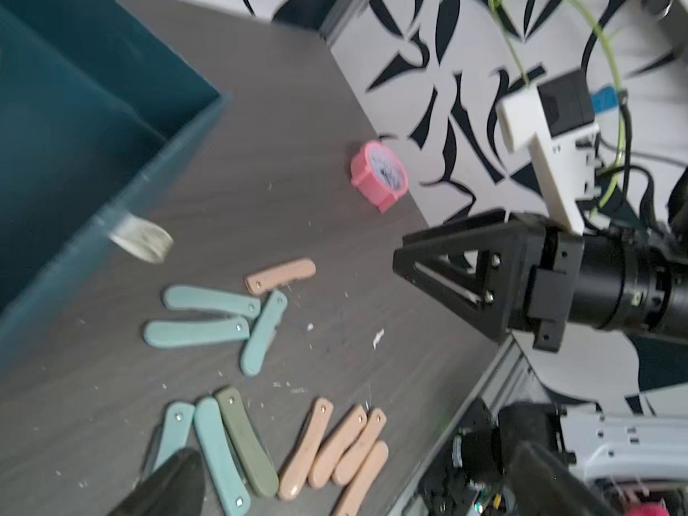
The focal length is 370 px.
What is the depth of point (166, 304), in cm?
35.2
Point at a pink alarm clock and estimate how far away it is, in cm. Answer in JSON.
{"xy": [377, 174], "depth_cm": 63.3}
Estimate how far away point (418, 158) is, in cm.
77.8
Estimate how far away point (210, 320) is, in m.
0.376
